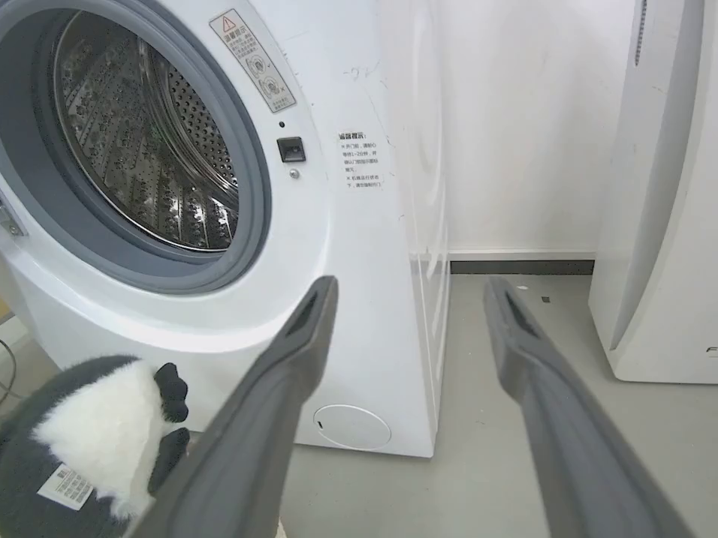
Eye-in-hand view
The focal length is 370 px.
Input: For this image, determine the depth of pixel column 476, row 325. (in centimetres) Tell me briefly.
Output: I'd say 80.2 centimetres.
Input: Less than 60 centimetres between the lens and pixel column 262, row 31?
Output: yes
Input: please estimate depth for pixel column 365, row 65
(in centimetres) Tell me briefly.
Output: 27.0 centimetres.
Input: Checking: how far is pixel column 569, row 19 from my camera right now? (in centimetres) Tell me briefly.
Output: That's 60.0 centimetres.
Input: does the camera sit more than 90 centimetres from pixel column 622, row 164
Output: no
Input: What's the z-distance of pixel column 158, row 28 from the camera? (in centimetres) Tell me briefly.
Output: It's 31.6 centimetres away.
